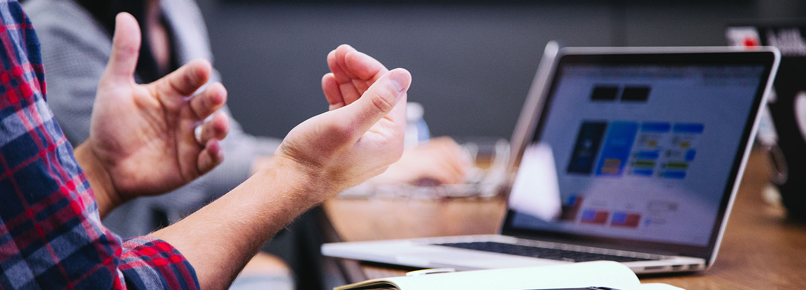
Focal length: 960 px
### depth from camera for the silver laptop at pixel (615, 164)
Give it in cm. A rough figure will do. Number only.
88

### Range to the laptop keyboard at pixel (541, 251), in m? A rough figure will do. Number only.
0.83

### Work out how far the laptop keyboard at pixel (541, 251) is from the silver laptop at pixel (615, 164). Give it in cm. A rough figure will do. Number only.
11

